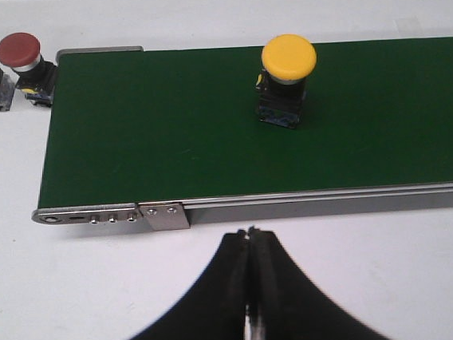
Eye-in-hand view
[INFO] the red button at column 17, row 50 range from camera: 36 cm
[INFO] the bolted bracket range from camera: 33 cm
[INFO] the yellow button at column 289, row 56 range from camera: 27 cm
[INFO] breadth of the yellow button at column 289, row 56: 4 cm
